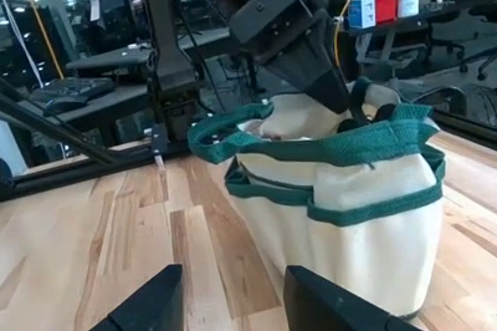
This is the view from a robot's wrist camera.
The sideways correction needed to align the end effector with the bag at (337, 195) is 6.5 cm right.
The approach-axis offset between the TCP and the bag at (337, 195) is 11.4 cm.
